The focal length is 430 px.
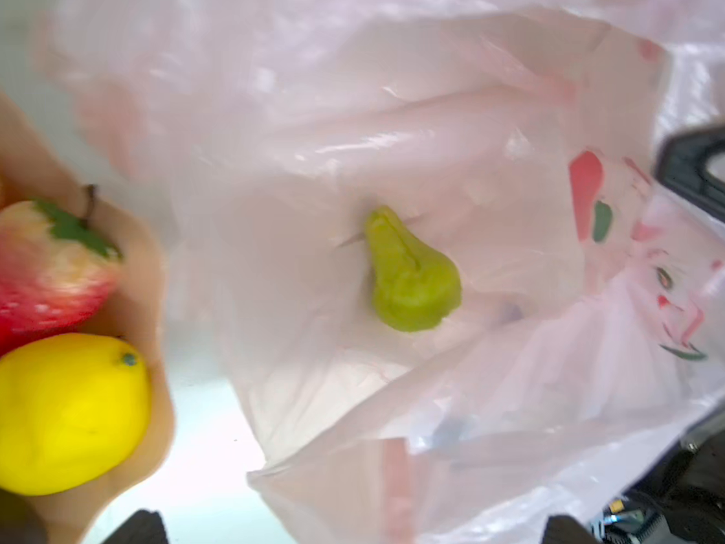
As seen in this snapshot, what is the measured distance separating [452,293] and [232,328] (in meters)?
0.153

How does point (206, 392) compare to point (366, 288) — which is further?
point (366, 288)

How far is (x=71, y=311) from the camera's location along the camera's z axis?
0.645 feet

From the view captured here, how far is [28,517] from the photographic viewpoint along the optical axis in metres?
0.191

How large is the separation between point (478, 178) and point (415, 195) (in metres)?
0.065

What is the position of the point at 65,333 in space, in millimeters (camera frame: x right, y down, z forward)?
(-141, 27, 201)

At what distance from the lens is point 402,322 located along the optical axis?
0.306 m

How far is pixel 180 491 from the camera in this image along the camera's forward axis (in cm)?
28.2

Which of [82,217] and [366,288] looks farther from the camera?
[366,288]

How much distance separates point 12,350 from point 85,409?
0.159 ft

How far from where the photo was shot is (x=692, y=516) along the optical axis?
1.118ft

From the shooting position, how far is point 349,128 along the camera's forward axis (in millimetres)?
329

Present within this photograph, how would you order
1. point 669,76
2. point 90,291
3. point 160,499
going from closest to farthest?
point 669,76 < point 90,291 < point 160,499

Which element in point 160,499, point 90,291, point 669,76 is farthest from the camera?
point 160,499

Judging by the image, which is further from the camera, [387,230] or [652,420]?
[387,230]

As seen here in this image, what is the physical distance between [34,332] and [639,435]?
0.840 ft

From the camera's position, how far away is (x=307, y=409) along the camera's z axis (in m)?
0.317

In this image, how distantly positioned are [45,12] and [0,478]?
0.236 meters

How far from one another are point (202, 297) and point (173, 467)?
0.107 metres

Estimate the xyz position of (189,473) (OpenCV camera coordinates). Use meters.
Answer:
(-0.116, 0.127, 0.284)

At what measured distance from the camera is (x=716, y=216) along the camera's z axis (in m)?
0.165

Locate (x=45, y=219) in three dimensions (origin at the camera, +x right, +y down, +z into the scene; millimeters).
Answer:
(-141, -21, 192)

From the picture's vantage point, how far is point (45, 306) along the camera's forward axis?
0.625ft
